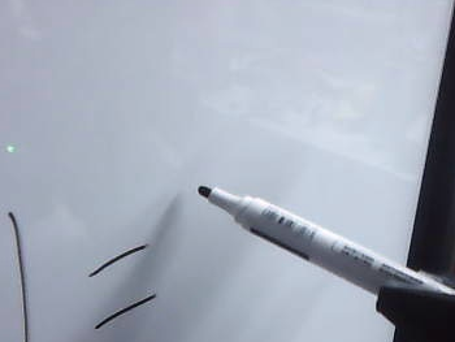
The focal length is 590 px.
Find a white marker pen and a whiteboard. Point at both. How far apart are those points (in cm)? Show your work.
White marker pen: pixel (313, 243), depth ≈ 23.8 cm
Whiteboard: pixel (74, 69), depth ≈ 21.0 cm
Difference in the image plane ≈ 10.6 cm
Depth difference = 23.8 - 21.0 = 2.8 cm
Straight-line distance = √(difference in the image plane² + depth difference²) = √(10.6² + 2.8²) = 11.0 cm
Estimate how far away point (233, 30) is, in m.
0.25
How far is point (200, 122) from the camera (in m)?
0.26
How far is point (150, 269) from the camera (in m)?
0.27
